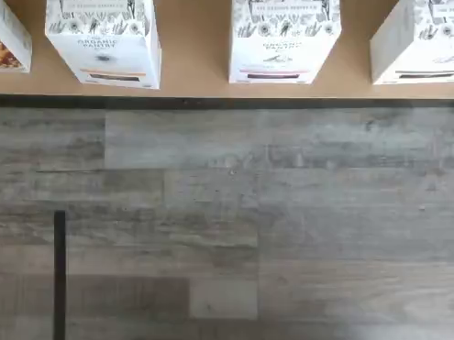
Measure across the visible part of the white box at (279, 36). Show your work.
Real size ≈ 12.2 cm
Opposite edges: (230, 36), (338, 36)
Size in the image = 338 - 230 = 108 px
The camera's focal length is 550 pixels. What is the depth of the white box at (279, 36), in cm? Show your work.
Depth = focal length × real size / size in the image = 550 × 12.2 / 108 = 62.1 cm
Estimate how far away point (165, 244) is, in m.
0.87
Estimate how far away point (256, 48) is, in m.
0.66
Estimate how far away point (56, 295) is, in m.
0.88
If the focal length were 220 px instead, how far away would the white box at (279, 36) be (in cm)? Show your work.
Depth = focal length × real size / size in the image = 220 × 12.2 / 108 = 24.9 cm
